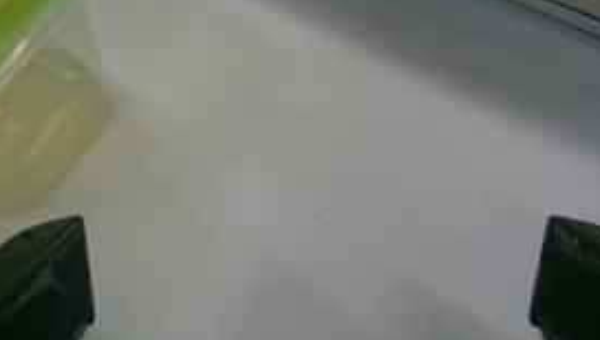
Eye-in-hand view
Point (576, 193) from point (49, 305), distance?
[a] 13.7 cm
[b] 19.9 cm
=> a
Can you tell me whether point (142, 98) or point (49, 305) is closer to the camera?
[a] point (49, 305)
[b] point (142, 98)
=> a
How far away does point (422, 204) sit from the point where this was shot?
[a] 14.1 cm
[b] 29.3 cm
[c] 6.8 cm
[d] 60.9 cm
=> a
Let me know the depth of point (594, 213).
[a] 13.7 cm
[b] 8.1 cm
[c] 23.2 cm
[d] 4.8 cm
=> a
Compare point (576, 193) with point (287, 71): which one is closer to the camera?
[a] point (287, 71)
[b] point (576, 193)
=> b
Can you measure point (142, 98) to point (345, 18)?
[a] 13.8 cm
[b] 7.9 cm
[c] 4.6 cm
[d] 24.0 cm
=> b
